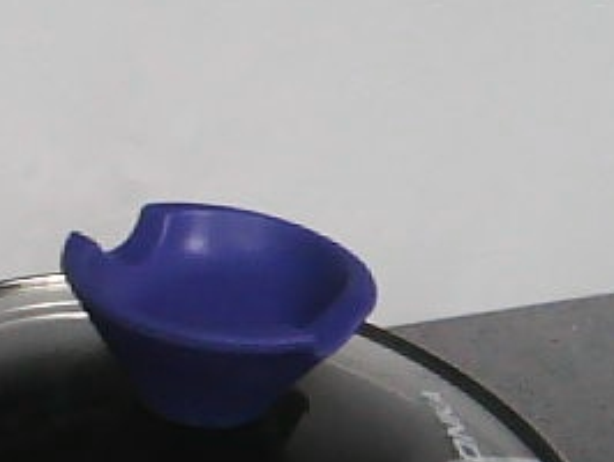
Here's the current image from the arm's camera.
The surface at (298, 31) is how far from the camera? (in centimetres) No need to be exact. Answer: about 52 centimetres
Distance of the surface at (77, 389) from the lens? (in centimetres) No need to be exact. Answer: about 25 centimetres
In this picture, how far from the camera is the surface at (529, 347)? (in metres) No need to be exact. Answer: about 0.62 metres
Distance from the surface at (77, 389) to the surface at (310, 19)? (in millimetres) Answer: about 303 millimetres
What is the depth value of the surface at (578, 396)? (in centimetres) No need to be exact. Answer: about 59 centimetres
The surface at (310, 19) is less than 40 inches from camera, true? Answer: yes
